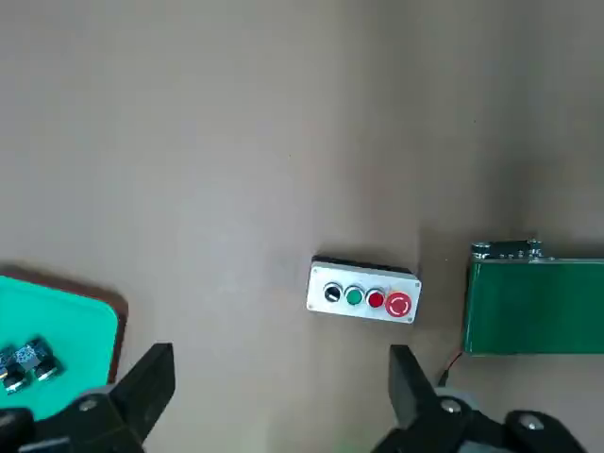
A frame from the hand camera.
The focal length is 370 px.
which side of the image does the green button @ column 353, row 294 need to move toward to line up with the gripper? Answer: left
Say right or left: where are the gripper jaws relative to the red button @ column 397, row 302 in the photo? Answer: left
